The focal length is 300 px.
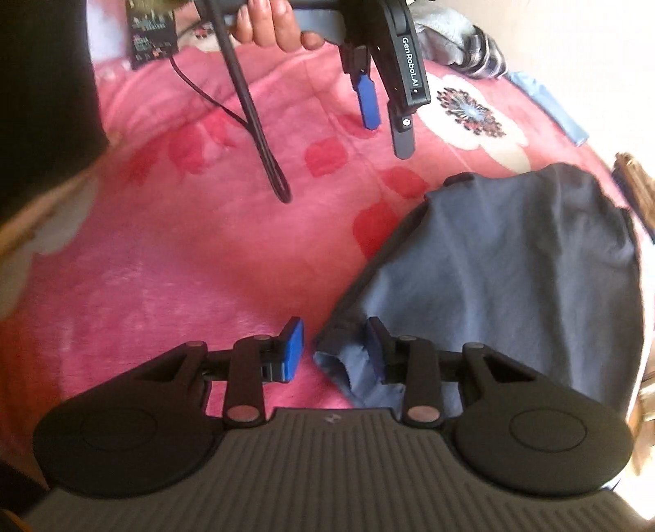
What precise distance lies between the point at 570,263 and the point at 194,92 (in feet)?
1.45

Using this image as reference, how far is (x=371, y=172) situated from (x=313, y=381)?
0.625 ft

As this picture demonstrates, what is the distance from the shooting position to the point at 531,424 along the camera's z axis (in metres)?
0.05

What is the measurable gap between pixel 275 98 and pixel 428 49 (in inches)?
13.74

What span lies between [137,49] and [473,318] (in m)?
0.51

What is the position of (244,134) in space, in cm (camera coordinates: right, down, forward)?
(-8.4, -11.9, 26.9)

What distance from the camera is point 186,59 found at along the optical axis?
329 millimetres

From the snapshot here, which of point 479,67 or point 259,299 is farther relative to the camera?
point 479,67

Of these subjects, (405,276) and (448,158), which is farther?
(448,158)

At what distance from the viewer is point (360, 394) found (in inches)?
5.95

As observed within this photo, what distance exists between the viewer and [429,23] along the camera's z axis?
0.40m

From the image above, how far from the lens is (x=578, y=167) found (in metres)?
0.34

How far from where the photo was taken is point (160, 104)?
276 millimetres

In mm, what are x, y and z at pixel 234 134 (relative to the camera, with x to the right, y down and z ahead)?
(-94, -120, 268)

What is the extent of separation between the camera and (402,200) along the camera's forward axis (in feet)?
0.87

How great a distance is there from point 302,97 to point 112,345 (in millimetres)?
312

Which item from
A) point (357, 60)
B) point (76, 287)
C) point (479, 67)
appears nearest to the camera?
point (76, 287)

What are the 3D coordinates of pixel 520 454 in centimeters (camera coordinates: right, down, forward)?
(3.4, 3.5, 3.9)

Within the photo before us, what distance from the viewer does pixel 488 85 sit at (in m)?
0.54

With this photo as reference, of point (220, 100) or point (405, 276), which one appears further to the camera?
point (220, 100)

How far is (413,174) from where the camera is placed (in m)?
0.29

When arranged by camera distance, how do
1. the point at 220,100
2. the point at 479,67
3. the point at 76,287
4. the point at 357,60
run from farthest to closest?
1. the point at 479,67
2. the point at 220,100
3. the point at 357,60
4. the point at 76,287

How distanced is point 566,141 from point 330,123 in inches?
24.21
